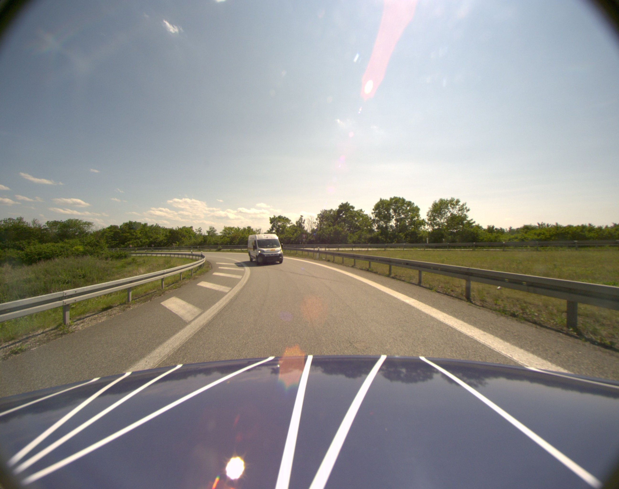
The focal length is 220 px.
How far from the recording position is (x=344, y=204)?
5003 centimetres

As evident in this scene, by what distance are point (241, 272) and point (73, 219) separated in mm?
100147

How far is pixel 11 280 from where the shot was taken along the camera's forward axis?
2381cm

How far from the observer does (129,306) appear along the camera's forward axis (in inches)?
265

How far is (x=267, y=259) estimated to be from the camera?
16.3m

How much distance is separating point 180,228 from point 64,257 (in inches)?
1886

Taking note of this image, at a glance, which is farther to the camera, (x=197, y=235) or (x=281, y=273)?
(x=197, y=235)

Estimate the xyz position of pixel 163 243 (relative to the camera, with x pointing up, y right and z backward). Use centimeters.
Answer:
(111, -4862, -7180)

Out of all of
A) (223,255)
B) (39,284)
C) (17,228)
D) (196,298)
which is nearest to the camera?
(196,298)

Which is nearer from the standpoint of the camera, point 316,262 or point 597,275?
point 597,275

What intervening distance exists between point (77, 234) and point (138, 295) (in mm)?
102665

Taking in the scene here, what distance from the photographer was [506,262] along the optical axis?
11889mm

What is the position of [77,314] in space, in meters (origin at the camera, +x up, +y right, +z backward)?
(-1.92, -6.58, -6.14)

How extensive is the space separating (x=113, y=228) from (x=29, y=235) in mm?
22945

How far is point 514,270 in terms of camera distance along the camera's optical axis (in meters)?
9.59

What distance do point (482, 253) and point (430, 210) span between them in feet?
60.0

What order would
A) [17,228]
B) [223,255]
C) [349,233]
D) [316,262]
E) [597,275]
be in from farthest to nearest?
[17,228] > [349,233] > [223,255] > [316,262] > [597,275]

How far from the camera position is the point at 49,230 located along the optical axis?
73964 millimetres

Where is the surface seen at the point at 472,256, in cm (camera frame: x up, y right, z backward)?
(-69, 1200, -1610)

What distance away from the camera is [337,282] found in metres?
8.72

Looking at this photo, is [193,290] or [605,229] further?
[605,229]

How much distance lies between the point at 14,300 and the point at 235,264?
22.6 metres

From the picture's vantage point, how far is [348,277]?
31.7 feet
